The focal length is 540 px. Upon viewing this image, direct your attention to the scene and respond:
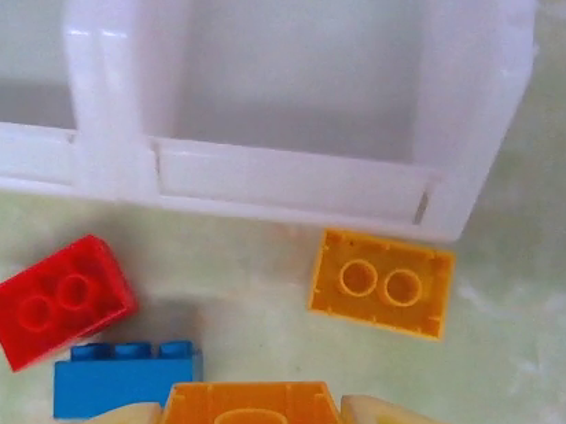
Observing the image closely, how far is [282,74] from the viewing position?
228mm

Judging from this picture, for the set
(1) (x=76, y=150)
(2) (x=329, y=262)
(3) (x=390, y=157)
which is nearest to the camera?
(1) (x=76, y=150)

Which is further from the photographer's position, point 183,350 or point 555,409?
point 555,409

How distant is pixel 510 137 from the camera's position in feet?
0.750

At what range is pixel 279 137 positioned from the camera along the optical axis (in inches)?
8.78

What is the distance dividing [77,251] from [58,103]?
7.1 cm

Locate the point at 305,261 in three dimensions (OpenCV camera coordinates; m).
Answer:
(0.009, 0.020, 0.217)

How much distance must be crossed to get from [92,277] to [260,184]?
0.237 ft

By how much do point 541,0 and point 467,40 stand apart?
92 mm

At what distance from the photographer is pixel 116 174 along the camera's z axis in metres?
0.181

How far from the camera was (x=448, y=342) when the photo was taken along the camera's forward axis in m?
0.213

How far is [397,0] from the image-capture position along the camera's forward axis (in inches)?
9.27

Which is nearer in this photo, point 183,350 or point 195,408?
point 195,408

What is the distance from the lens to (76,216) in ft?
0.713

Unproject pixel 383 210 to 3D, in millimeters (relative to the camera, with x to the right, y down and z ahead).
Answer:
(34, 0, 186)

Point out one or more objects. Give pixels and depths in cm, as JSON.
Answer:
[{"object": "white tray", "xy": [114, 150], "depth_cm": 17.4}]

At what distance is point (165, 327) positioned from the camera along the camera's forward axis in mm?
210

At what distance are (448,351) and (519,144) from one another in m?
0.090
